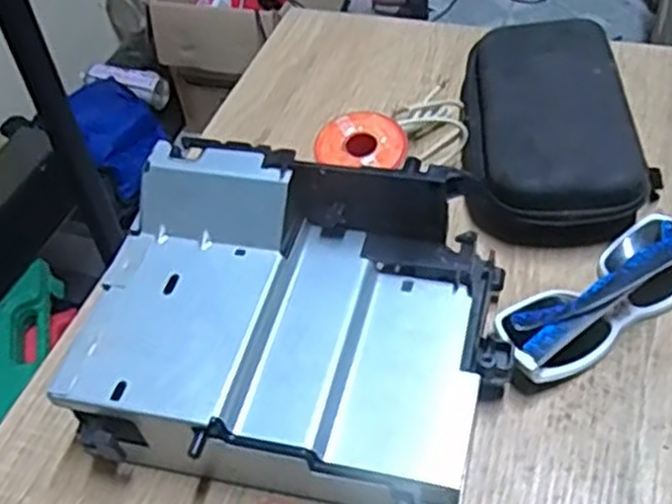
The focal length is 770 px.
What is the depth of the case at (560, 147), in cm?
49.5
